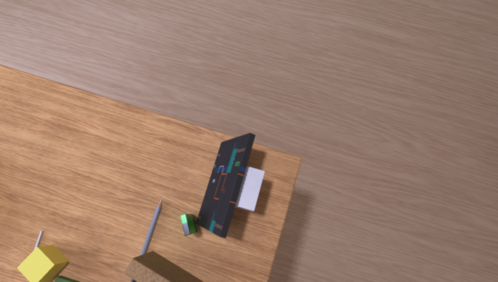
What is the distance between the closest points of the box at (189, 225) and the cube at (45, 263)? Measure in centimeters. 19.2cm.
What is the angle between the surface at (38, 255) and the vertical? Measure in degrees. 90 degrees.
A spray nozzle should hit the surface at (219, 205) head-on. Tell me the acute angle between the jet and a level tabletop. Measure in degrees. 24 degrees.
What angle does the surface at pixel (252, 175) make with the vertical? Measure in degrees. 90 degrees.
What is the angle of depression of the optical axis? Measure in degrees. 76 degrees.
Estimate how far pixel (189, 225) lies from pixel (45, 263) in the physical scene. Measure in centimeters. 21.3cm.
